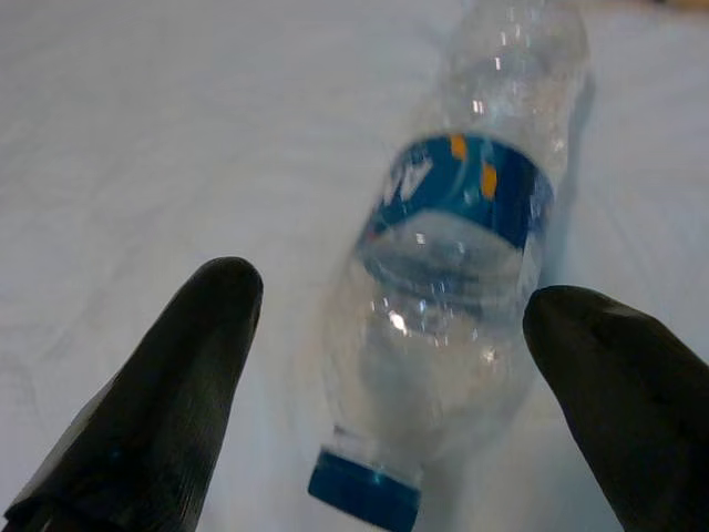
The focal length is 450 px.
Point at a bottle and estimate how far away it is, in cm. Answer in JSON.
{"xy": [422, 320], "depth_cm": 14.8}
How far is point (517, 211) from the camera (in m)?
0.159
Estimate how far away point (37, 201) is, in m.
0.326
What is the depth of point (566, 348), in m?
0.086
